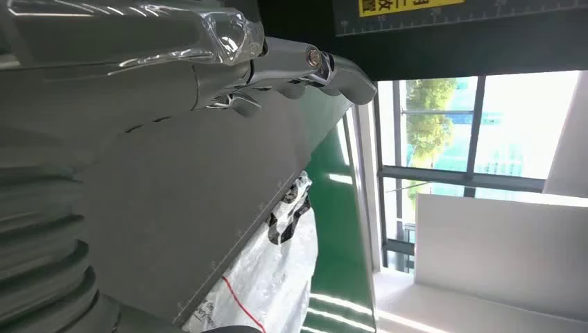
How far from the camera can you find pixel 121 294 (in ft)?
0.738

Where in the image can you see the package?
[270, 278]
